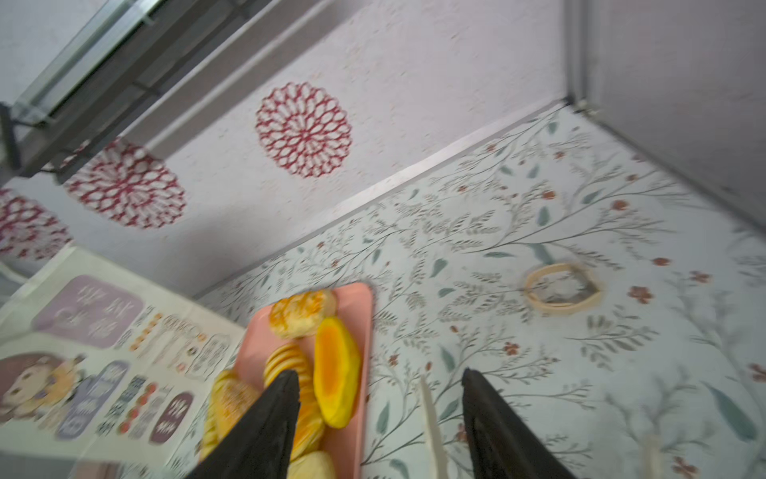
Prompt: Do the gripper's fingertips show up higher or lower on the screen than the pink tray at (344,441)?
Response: higher

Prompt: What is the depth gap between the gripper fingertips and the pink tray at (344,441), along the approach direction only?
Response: roughly 111 mm

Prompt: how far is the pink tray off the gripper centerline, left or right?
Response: 39 mm to the left

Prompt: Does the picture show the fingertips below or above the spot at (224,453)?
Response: above

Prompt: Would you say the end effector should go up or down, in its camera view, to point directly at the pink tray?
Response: down

